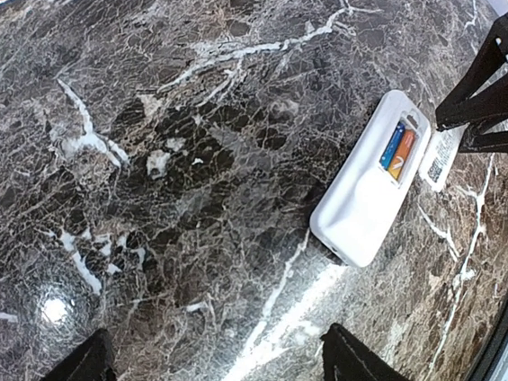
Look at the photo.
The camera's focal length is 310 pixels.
From where the fingers are now, what move reaches the orange battery at pixel (396, 163)? Give all three directions.
right by 119 millimeters, then up by 26 millimeters, then forward by 107 millimeters
Find: distance between gripper tips and the blue battery at pixel (396, 136).
175 millimeters
